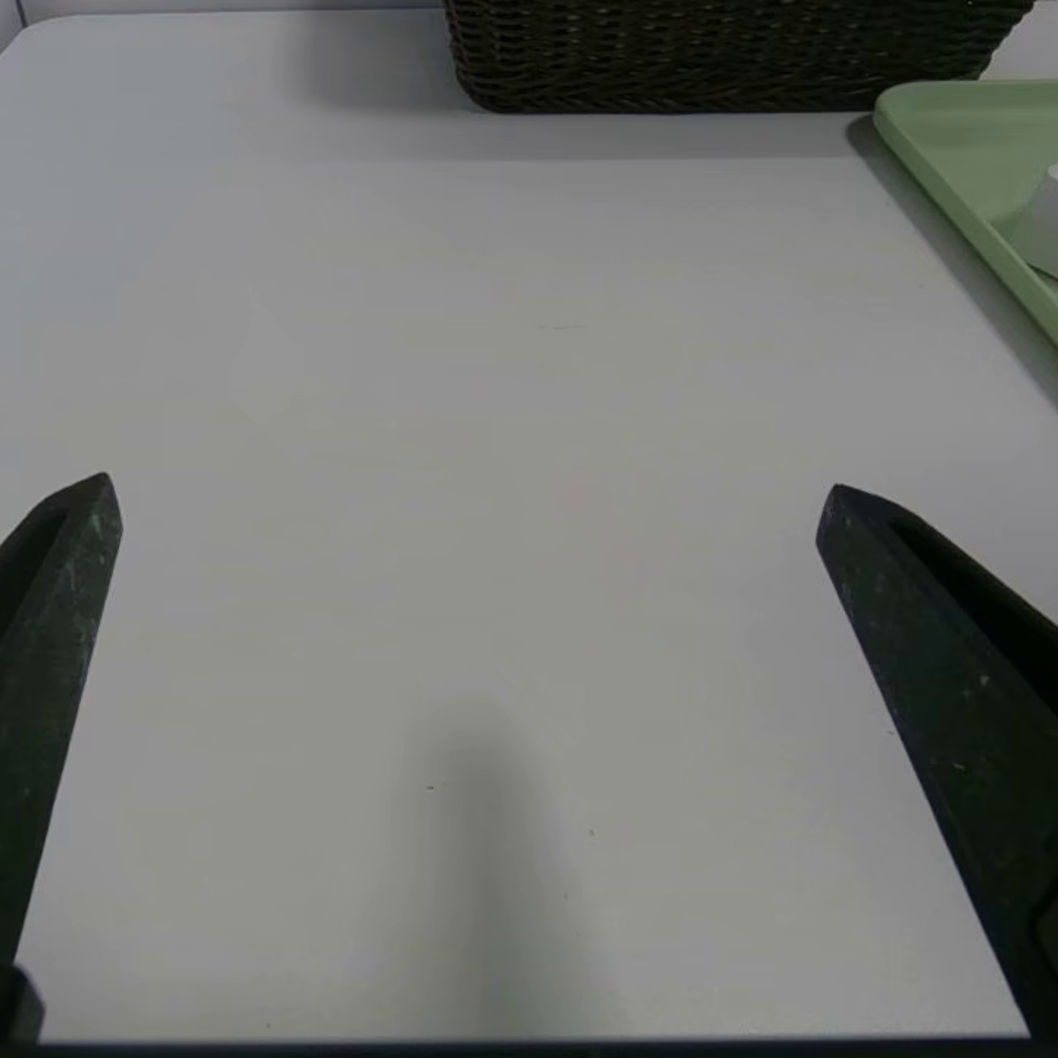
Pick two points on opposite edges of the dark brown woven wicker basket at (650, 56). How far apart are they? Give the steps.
Real size: about 23.3 cm
Edges: (454, 56), (989, 56)
Apparent size = 989 - 454 = 535 px
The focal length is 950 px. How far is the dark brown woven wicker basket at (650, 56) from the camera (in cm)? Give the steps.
Distance = focal length * real size / apparent size = 950 * 23.3 / 535 = 41.4 cm
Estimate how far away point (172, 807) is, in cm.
19.2
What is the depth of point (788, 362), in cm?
29.3
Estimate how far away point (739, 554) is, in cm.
23.6
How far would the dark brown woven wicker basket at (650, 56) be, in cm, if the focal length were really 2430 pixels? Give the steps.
Distance = focal length * real size / apparent size = 2430 * 23.3 / 535 = 105.8 cm
